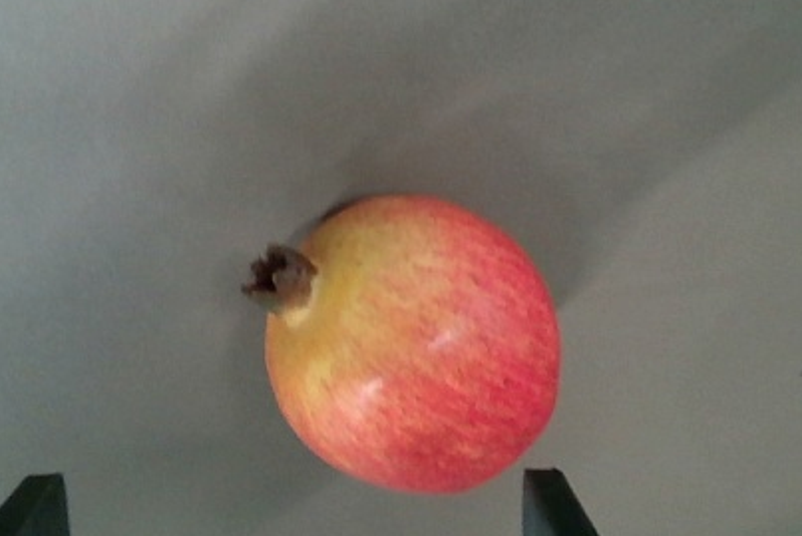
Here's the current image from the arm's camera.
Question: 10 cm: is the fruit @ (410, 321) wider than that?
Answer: Nope

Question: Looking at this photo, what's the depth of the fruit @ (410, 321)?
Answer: It's about 0.171 m away.

